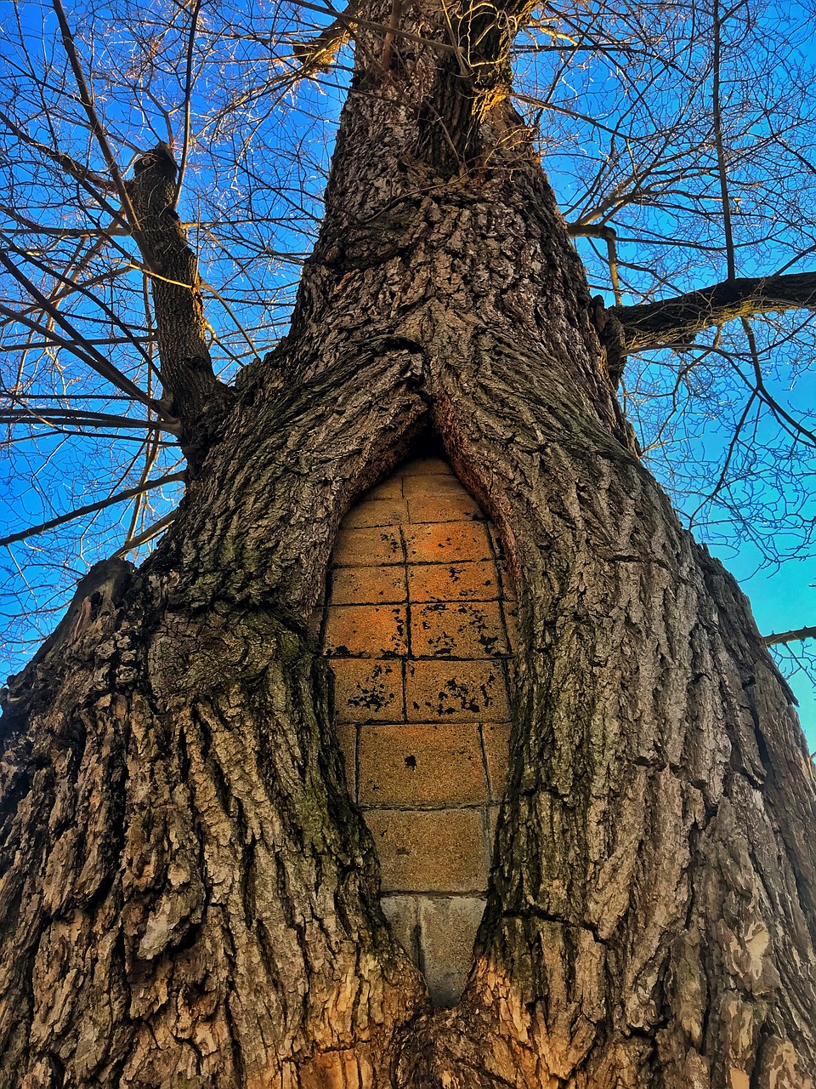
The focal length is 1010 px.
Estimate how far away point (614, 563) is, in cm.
162.1
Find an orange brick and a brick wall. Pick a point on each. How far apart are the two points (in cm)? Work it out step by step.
Orange brick: at (422, 765), depth ≈ 166.1 cm
Brick wall: at (424, 701), depth ≈ 173.9 cm
Difference across the image ≈ 9.2 cm
Depth difference = 173.9 - 166.1 = 7.8 cm
Total distance = √(difference across the image² + depth difference²) = √(9.2² + 7.8²) = 12.1 cm
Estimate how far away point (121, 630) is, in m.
1.589
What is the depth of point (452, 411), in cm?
194.6
